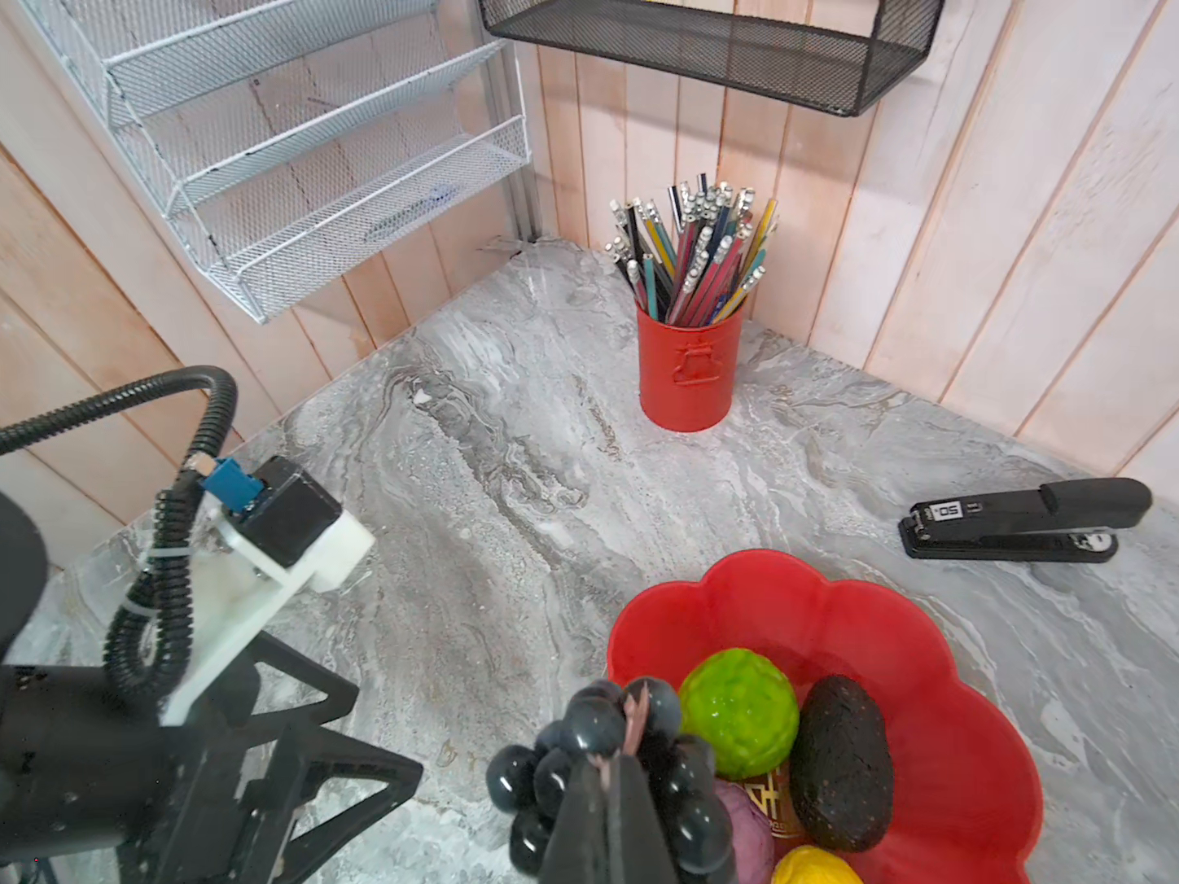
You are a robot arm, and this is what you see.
[request] If a reach ended at the black stapler instead of the dark avocado, which way must the arm go to fix it, right or left?
1: left 2: right
[reply] 1
[request] To crop away whatever lies beyond the black stapler, on the side opposite the dark avocado, which edge of the image would you trim, right or left?
1: left 2: right
[reply] 2
[request] For a loop over y counting up from 0 in top-left-origin pixel coordinates, which is reached first, the dark avocado or the black stapler?
1: the black stapler 2: the dark avocado
[reply] 1
[request] Should a rope on the red scalloped fruit bowl near [953, 718] be pulled rightwards to centre it in the frame?
1: no 2: yes
[reply] 1
